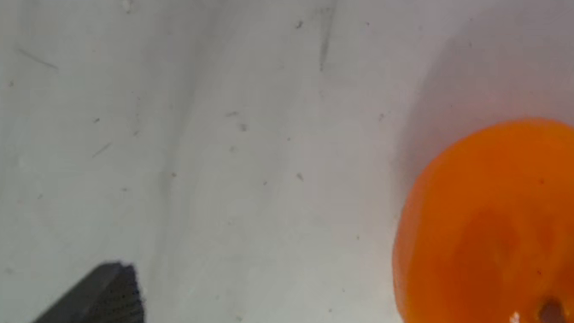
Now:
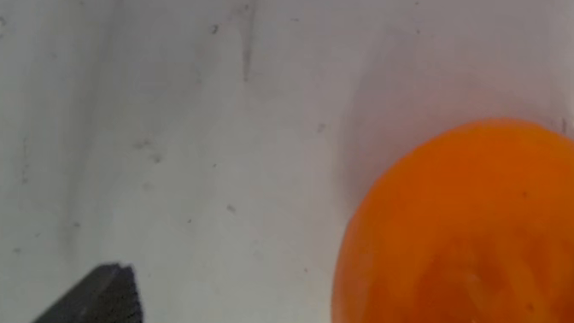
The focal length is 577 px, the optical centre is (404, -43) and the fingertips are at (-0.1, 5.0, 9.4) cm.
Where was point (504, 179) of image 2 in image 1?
[530, 170]
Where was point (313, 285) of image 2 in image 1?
[363, 249]
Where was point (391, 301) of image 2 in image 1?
[430, 258]
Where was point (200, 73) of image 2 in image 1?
[284, 60]
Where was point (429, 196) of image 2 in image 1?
[467, 177]
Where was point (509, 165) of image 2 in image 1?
[536, 159]
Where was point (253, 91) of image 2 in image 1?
[327, 80]
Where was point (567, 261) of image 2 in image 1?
[572, 239]
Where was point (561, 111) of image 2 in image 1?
out of view
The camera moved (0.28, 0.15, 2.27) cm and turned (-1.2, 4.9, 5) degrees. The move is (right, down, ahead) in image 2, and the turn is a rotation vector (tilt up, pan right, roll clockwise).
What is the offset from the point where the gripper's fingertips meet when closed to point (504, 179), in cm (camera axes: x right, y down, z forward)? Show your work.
Match in image 1: (530, 170)
Lens distortion: small
With the camera's turn undone = (530, 170) rotated by (1.2, -4.9, -5) degrees = (496, 144)
Parallax in y = 144 - 179 = -35 px
Pixels from centre = 144 - (-43) = 187 px
Depth = (focal length * move down - pixels from centre * move ahead) / parallax = (577 * 0.15 - 187 * 2.27) / (-35) = (86.55 - 424.49) / (-35) = -337.94 / (-35) = 9.7 cm
Right of the camera ≈ 1.7 cm
Down from the camera ≈ 3.5 cm
From the fingertips = (right, down, depth) - fingertips = (1.7, 3.5, 9.7) - (-0.1, 5.0, 9.4) = (1.8, -1.5, 0.3) cm
Between the fingers? maybe
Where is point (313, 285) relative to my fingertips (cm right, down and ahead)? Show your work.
Match in image 1: (363, 249)
Lens distortion: small
With the camera's turn undone = (363, 249) rotated by (1.2, -4.9, -5) degrees = (339, 241)
Parallax in y = 241 - 285 = -44 px
Pixels from centre = 241 - (-43) = 284 px
Depth = (focal length * move down - pixels from centre * move ahead) / parallax = (577 * 0.15 - 284 * 2.27) / (-44) = (86.55 - 644.68) / (-44) = -558.13 / (-44) = 12.7 cm
Right of the camera ≈ -2.0 cm
Down from the camera ≈ 6.8 cm
From the fingertips = (right, down, depth) - fingertips = (-2.0, 6.8, 12.7) - (-0.1, 5.0, 9.4) = (-1.9, 1.8, 3.3) cm
Between the fingers? no
